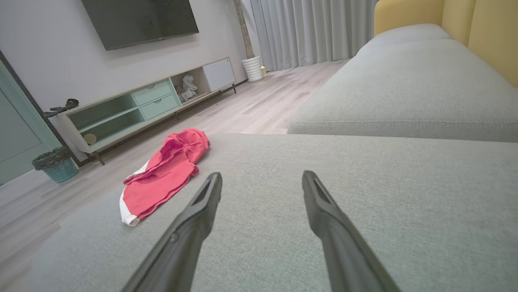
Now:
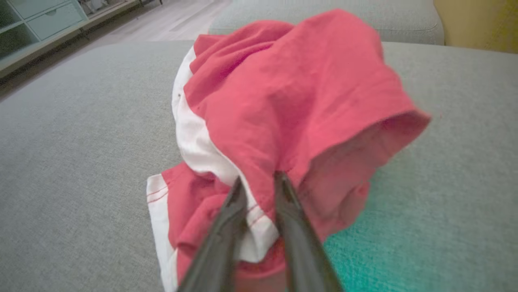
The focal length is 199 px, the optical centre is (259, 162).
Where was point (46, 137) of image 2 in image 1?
hidden
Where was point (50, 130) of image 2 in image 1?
hidden
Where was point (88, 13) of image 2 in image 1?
[182, 101]
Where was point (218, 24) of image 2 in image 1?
[301, 118]
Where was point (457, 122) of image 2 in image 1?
out of view
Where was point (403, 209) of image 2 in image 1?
out of view
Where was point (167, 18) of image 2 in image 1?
[240, 103]
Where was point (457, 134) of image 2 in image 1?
out of view
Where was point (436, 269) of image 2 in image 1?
out of view
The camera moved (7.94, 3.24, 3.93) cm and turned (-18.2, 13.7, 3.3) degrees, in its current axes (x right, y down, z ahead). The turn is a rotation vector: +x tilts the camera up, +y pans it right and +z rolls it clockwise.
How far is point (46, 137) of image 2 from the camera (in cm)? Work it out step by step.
Match in image 1: hidden, so can't triangulate
Depth ≈ 21.2 cm
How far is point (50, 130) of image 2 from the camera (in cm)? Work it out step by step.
Match in image 1: hidden, so can't triangulate
Depth ≈ 21.8 cm
